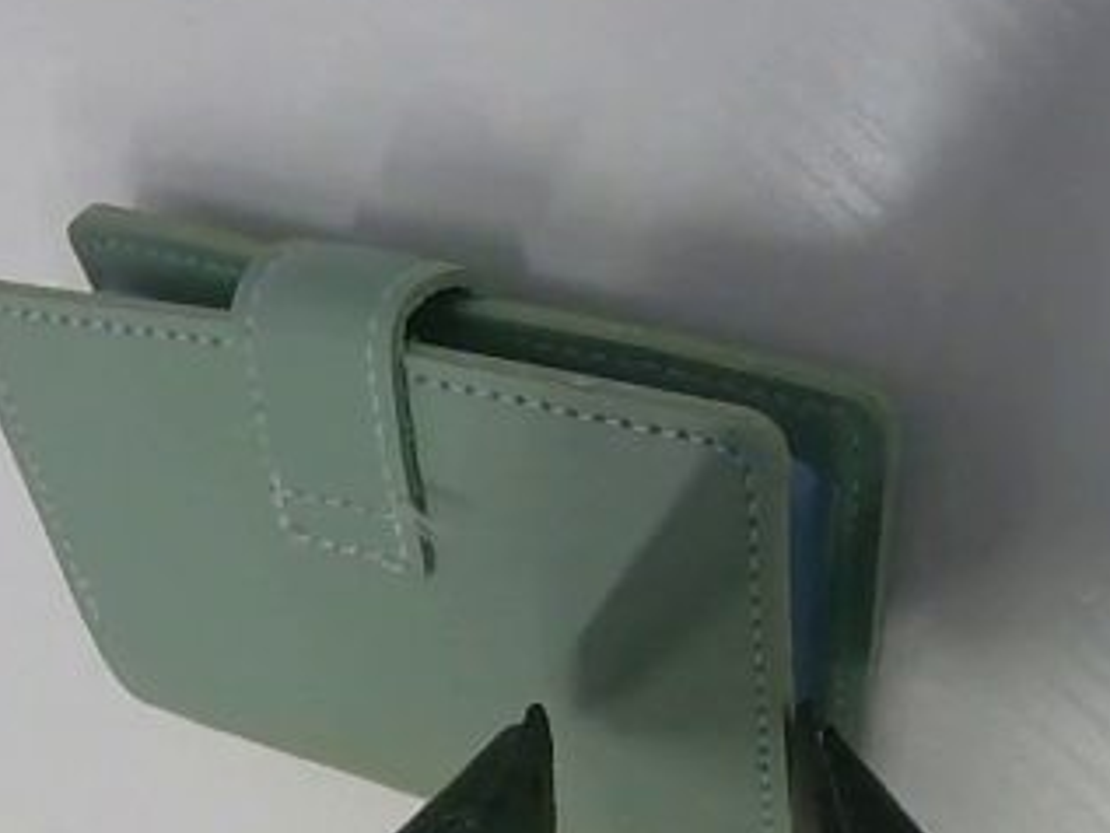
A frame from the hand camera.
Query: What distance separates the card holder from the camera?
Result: approx. 15.1cm
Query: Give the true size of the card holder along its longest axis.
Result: approx. 11.0cm
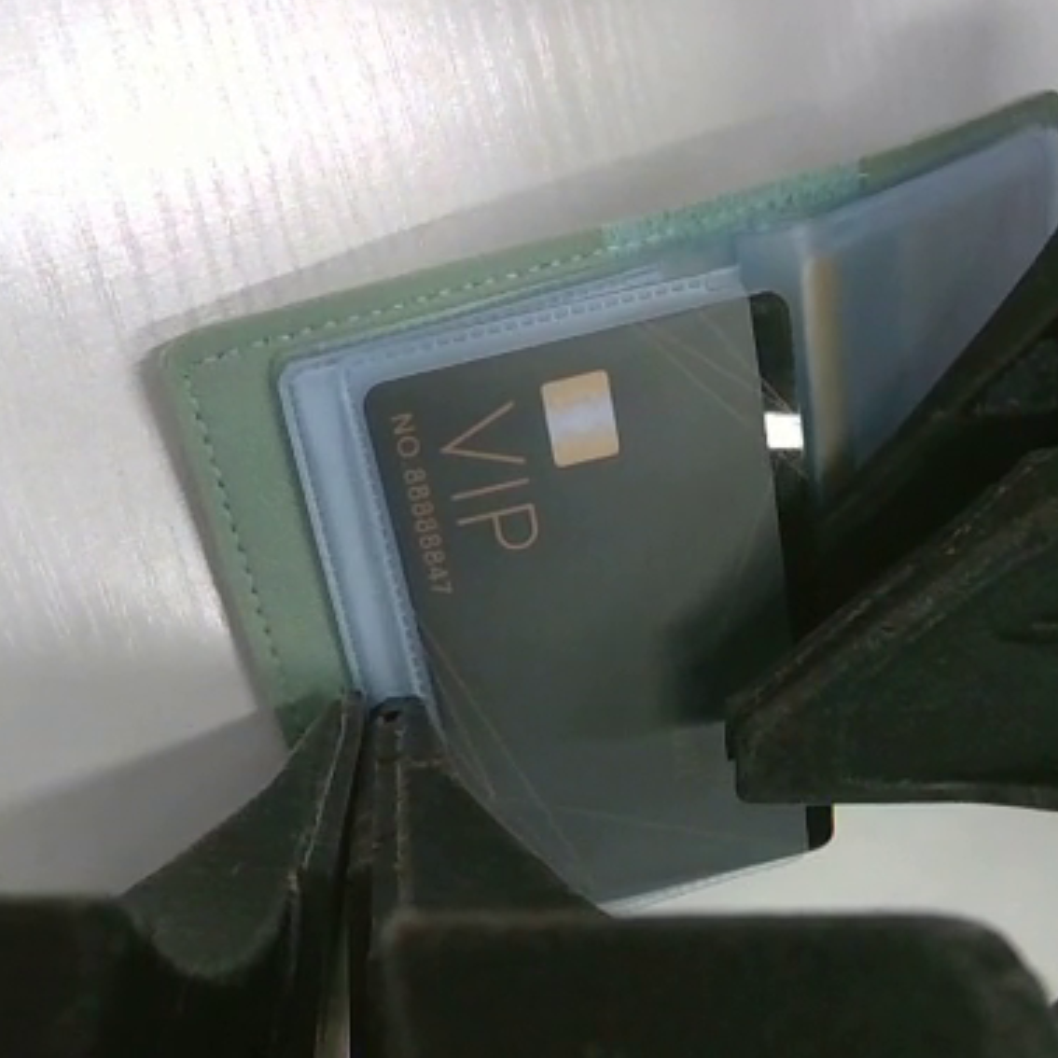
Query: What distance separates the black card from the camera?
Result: approx. 14.5cm
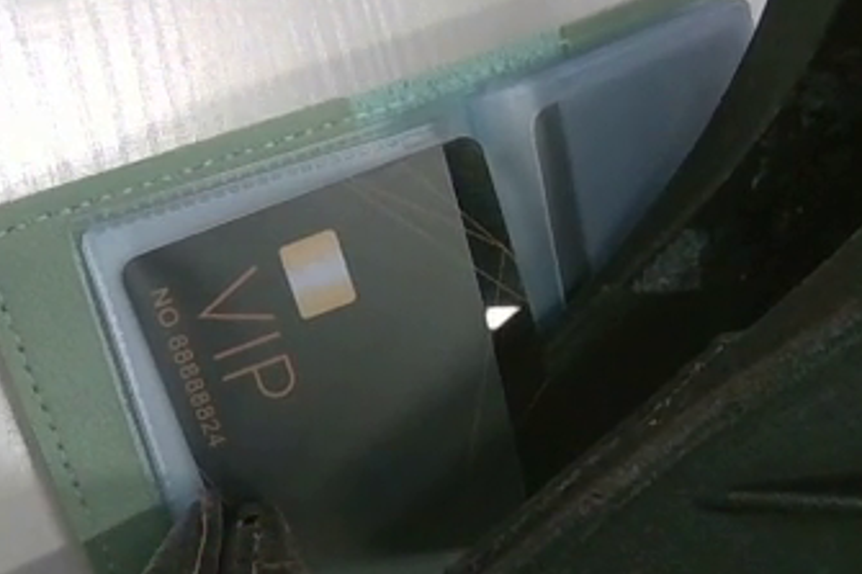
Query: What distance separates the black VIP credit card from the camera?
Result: approx. 14.3cm
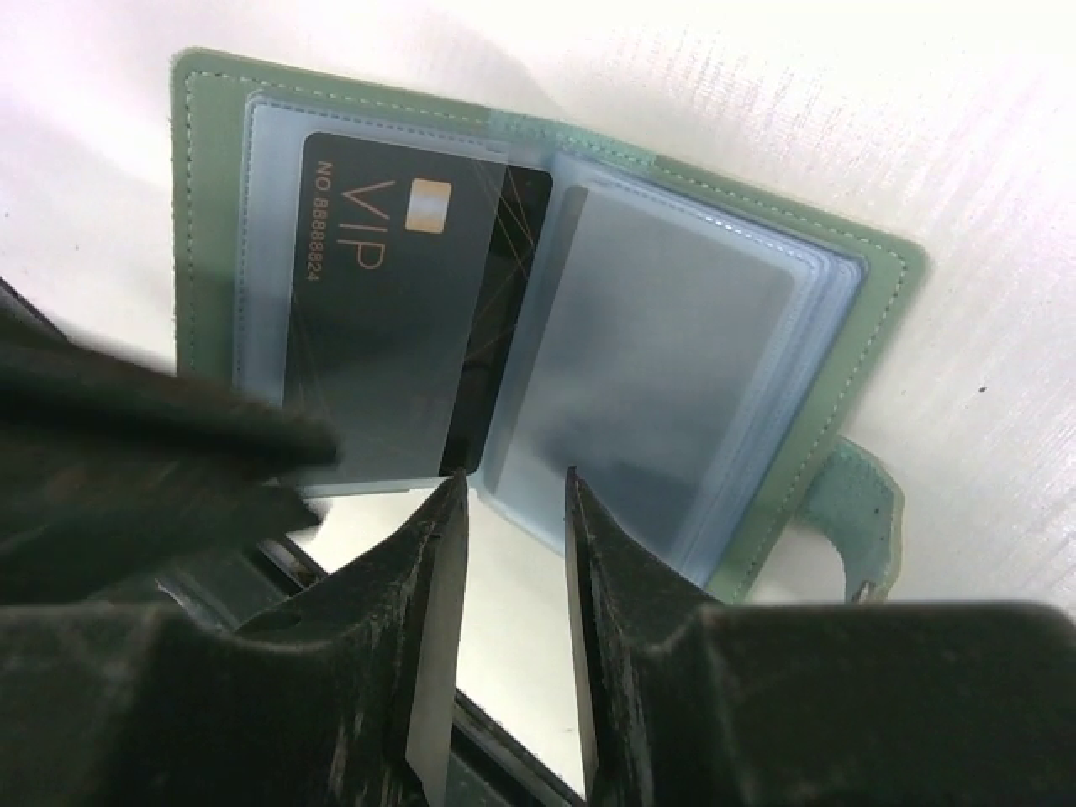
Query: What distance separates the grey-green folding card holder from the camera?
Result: approx. 13.9cm
